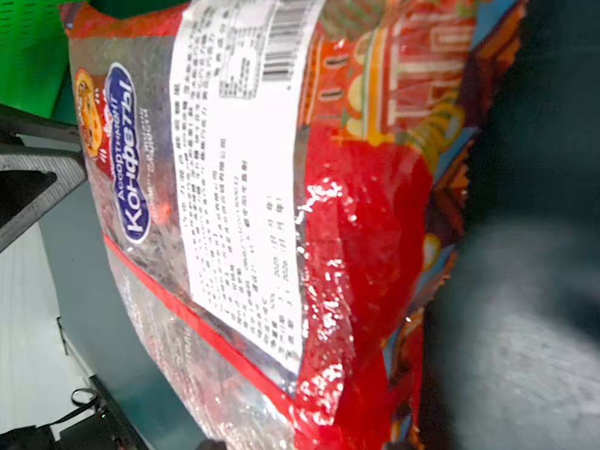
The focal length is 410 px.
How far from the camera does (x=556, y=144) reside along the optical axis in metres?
0.100

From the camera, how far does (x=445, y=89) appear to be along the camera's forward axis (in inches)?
3.15

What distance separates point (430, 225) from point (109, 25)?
161 millimetres

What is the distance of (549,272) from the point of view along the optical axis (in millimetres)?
106

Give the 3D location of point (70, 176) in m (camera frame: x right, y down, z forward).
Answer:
(-0.128, -0.025, 0.223)

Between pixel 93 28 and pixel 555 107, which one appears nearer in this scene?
pixel 555 107

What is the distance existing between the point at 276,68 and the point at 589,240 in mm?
83

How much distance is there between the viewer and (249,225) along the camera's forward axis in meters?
0.112

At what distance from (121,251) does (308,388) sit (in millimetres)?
131

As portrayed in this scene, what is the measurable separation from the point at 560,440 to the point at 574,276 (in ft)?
0.144

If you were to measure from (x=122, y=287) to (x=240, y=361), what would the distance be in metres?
0.111

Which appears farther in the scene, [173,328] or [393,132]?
[173,328]

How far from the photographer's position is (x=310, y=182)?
0.305 feet

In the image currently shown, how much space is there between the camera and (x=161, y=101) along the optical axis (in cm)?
13.6

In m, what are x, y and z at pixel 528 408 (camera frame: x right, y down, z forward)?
(0.064, 0.048, 0.116)

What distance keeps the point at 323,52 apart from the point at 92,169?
0.153m

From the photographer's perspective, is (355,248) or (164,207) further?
(164,207)

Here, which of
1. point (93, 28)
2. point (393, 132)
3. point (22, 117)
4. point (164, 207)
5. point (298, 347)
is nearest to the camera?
point (393, 132)

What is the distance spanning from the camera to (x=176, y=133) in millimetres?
132

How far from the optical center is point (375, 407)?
105 mm

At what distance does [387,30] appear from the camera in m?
0.081

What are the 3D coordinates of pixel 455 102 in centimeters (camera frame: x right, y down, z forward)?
(3.0, -2.2, 8.2)

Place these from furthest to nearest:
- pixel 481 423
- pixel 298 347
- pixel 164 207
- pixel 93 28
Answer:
pixel 93 28 > pixel 164 207 > pixel 481 423 > pixel 298 347
